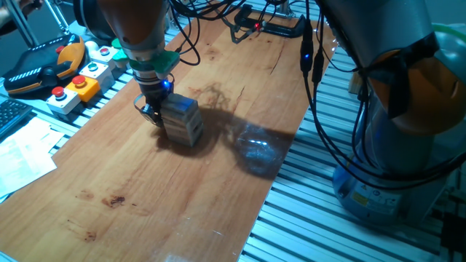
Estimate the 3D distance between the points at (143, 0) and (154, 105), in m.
0.30
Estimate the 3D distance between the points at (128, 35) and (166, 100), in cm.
25.5
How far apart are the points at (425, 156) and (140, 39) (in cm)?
62.9
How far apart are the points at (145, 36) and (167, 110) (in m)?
0.30
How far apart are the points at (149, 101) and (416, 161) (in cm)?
63.9
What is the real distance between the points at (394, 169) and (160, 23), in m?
0.57
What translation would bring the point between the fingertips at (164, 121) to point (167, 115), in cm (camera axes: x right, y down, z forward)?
0.8, -1.7, 0.4
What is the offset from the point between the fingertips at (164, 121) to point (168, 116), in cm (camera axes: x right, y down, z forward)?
1.2, -1.5, 0.3
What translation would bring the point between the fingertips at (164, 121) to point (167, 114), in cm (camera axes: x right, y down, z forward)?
0.8, -1.9, 0.1
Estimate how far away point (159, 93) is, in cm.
86.8
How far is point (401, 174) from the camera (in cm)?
66.0
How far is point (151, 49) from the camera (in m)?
0.76
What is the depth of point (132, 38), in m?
0.72
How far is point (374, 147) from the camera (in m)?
0.68
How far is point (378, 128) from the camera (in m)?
0.68
